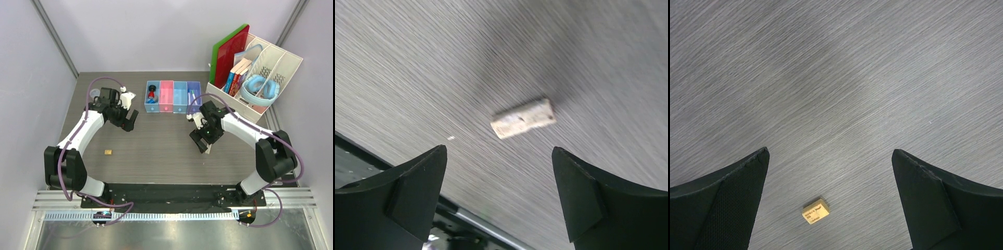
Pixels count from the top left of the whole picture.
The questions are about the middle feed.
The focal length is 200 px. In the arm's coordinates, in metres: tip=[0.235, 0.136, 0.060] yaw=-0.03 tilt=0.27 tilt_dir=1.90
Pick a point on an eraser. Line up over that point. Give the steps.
Eraser: at (522, 118)
Going straight down, the gripper lands at: (503, 121)
Error right in the image ≈ 0.016 m
Error up in the image ≈ 0.003 m
Image right, in the arm's axes = (cos(yaw), sin(yaw)) = (cos(-0.03), sin(-0.03)) = (1.000, -0.030)
Image up, in the arm's axes = (-sin(yaw), cos(yaw)) = (0.030, 1.000)
Move = error right × image right + error up × image up = 0.016 × (1.000, -0.030) + 0.003 × (0.030, 1.000) = (0.016, 0.003) m
Target = tip + move = (0.235, 0.136) + (0.016, 0.003) = (0.251, 0.139) m
Distance to move = √(0.016² + 0.003²) = 0.016 m
Lined up before the move (within 0.02 m)? 0.016 < 0.02, so yes
